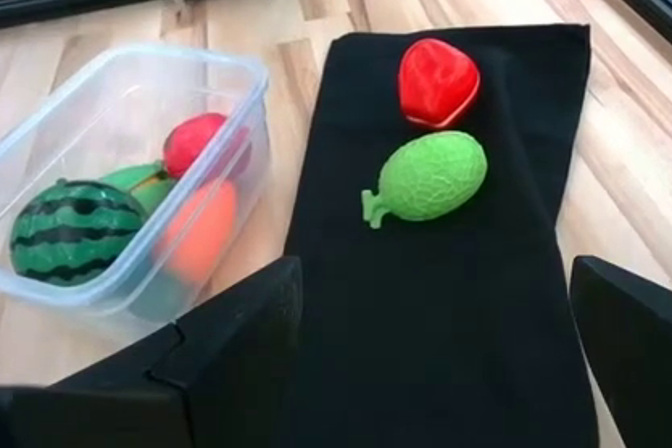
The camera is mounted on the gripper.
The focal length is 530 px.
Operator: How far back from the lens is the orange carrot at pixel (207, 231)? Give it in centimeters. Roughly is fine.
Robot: Somewhere near 29 centimeters.
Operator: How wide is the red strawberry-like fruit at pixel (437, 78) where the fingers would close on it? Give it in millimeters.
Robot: It's about 58 millimeters across.
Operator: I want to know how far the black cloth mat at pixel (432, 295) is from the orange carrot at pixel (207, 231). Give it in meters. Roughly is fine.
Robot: It comes to 0.13 meters.
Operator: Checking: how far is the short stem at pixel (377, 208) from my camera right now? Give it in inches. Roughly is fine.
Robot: Close to 13 inches.
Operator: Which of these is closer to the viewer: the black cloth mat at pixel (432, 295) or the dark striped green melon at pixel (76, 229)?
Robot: That's the dark striped green melon.
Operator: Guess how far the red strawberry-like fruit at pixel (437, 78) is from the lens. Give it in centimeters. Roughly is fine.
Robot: Close to 36 centimeters.
